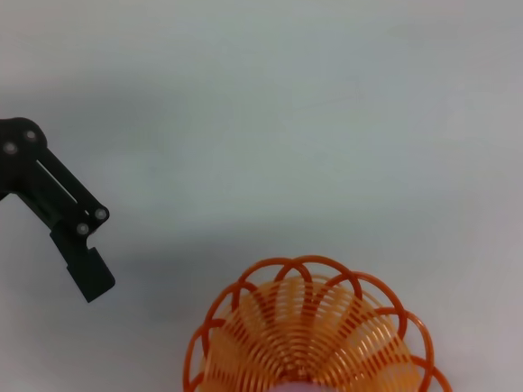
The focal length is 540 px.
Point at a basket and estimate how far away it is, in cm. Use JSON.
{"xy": [307, 329], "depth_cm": 29.0}
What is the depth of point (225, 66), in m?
0.410
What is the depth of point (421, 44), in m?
0.436
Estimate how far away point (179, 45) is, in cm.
41.8
